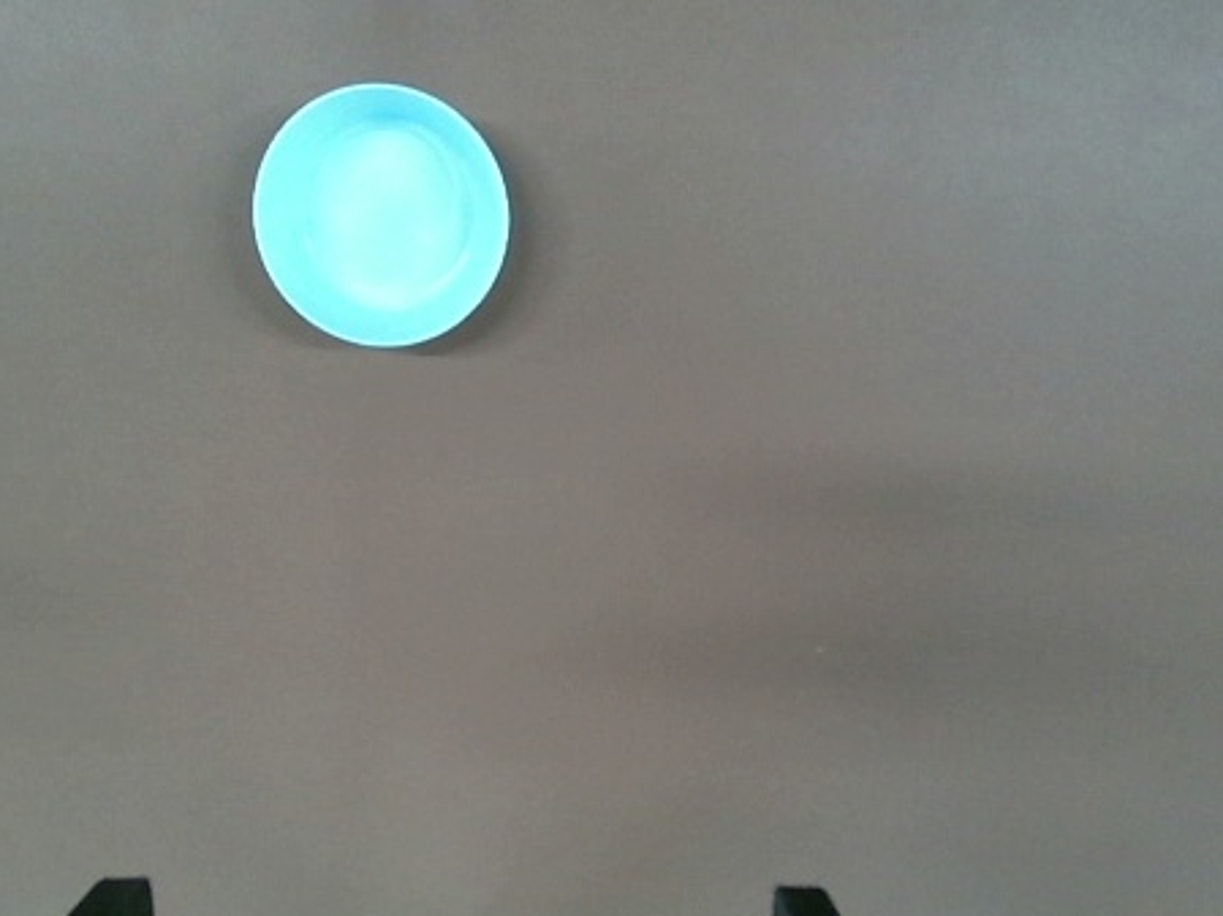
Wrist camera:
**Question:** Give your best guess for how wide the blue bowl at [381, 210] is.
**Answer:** 12.1 centimetres.

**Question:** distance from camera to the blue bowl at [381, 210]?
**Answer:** 53.2 centimetres.

